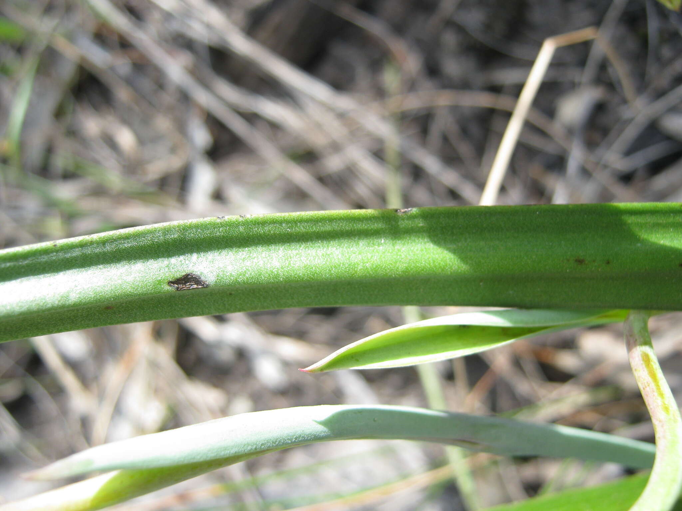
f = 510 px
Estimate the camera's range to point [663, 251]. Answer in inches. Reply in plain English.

Judging by eye, point [663, 251] is 2.0 inches from the camera.

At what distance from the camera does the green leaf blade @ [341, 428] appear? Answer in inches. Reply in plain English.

Seen from the camera, the green leaf blade @ [341, 428] lies at a depth of 2.0 inches.

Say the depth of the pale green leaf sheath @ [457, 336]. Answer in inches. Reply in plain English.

The pale green leaf sheath @ [457, 336] appears at a camera distance of 2.1 inches.

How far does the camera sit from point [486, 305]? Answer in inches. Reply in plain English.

Judging by eye, point [486, 305] is 2.1 inches from the camera.

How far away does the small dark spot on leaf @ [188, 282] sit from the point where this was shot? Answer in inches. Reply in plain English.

The small dark spot on leaf @ [188, 282] sits 1.9 inches from the camera.

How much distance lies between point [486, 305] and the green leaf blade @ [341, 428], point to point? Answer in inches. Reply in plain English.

The green leaf blade @ [341, 428] lies at a distance from point [486, 305] of about 0.8 inches.

